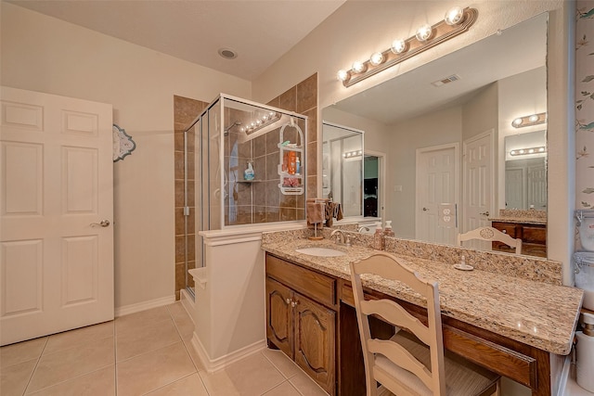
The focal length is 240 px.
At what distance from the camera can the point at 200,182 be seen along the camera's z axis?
2.38m

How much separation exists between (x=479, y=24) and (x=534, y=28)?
0.81 ft

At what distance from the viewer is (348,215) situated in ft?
6.74

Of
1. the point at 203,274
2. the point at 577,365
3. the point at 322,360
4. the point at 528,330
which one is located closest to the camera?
the point at 528,330

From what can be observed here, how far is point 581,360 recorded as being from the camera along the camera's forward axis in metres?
0.84

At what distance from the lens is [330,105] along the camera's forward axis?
211 centimetres

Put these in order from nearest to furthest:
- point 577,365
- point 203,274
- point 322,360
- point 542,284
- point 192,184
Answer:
point 577,365, point 542,284, point 322,360, point 203,274, point 192,184

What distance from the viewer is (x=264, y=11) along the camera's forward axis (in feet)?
6.79

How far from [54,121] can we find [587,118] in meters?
3.55

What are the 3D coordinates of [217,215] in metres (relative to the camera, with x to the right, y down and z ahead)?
(-0.64, 0.14, 1.93)

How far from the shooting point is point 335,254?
177 cm

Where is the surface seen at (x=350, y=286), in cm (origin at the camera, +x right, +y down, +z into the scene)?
(27, 45, 121)

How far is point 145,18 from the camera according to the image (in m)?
2.16

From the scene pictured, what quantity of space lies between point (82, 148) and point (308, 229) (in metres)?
2.22

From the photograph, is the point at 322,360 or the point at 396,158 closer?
the point at 322,360

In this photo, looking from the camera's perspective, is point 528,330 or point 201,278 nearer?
point 528,330

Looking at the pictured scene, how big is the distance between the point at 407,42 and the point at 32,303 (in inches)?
140

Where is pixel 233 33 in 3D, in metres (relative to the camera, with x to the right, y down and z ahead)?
(-0.63, -1.62, 2.35)

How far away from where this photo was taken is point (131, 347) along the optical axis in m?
1.91

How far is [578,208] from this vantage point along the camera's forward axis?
3.36 ft

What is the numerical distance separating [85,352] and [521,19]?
135 inches

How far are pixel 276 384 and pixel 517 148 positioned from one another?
1917 millimetres
